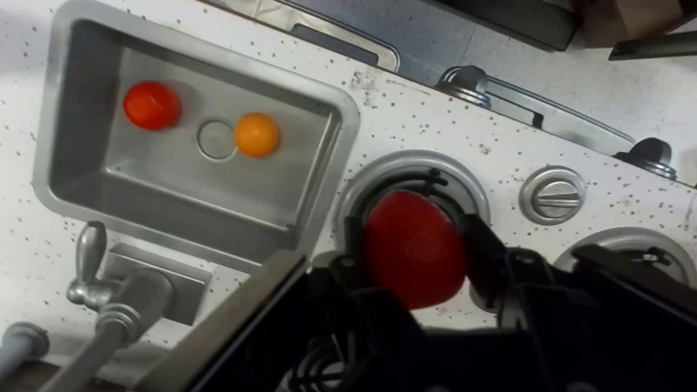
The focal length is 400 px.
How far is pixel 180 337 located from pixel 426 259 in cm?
35.4

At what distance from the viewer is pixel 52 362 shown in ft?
1.377

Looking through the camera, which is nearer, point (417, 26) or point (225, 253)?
point (225, 253)

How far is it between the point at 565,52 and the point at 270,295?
1010 mm

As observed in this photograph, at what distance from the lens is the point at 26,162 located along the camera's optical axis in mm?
348

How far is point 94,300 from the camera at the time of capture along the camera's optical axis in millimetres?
323

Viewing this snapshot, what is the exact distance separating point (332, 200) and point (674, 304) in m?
0.275

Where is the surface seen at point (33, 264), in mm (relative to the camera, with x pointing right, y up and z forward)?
(-299, -65, 379)

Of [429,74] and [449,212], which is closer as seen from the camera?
[449,212]

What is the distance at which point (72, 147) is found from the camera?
360 millimetres

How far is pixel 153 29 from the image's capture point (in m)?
0.319

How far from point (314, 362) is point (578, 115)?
0.409 m

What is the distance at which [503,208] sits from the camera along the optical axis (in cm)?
36.3

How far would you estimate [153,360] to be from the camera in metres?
0.424

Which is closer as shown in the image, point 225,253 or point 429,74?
point 225,253

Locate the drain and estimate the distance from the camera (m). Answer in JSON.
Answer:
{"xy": [217, 140], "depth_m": 0.399}

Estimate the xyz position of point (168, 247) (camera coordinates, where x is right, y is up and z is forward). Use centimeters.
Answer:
(-16.5, -4.8, 36.8)

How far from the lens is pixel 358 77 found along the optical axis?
1.089ft

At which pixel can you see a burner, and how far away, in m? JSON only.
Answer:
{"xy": [397, 179], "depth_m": 0.350}
